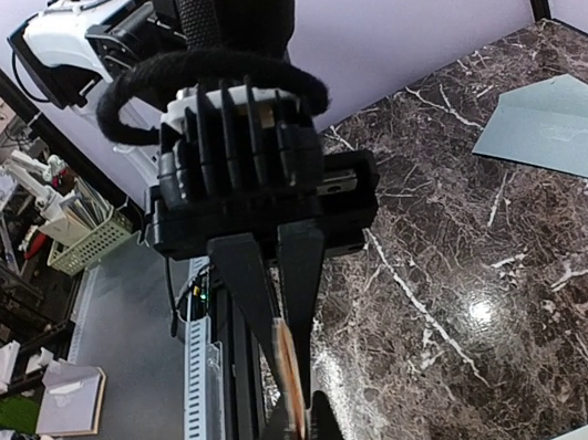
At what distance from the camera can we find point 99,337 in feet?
2.208

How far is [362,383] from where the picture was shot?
0.369 meters

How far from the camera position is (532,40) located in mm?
555

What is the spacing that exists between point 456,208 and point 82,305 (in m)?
0.812

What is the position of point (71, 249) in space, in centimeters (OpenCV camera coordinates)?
(-56.6, 7.6, 85.2)

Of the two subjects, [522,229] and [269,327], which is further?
[522,229]

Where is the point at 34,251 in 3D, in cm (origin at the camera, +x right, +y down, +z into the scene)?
(-201.3, 25.1, 247.8)

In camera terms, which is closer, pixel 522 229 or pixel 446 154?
pixel 522 229

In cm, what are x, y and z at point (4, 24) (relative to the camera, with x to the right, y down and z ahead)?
(-54.2, -36.1, 50.0)

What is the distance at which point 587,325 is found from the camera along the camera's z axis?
27.3 cm

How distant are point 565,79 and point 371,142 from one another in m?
0.326

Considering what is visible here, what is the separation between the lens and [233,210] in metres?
0.148

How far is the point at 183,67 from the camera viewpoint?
0.238 ft

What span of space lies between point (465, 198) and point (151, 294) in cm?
55.4

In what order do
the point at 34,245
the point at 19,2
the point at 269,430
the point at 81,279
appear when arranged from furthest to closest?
the point at 34,245 → the point at 81,279 → the point at 19,2 → the point at 269,430

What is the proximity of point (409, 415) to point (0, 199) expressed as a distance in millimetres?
3661

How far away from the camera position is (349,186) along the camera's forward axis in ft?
0.518

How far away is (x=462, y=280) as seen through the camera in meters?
0.381

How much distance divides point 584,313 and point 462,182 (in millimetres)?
233

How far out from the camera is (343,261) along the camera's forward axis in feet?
1.595

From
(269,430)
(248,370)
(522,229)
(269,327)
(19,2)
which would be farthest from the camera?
(19,2)

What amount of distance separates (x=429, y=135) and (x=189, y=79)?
1.757 ft

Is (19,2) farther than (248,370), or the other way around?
(19,2)
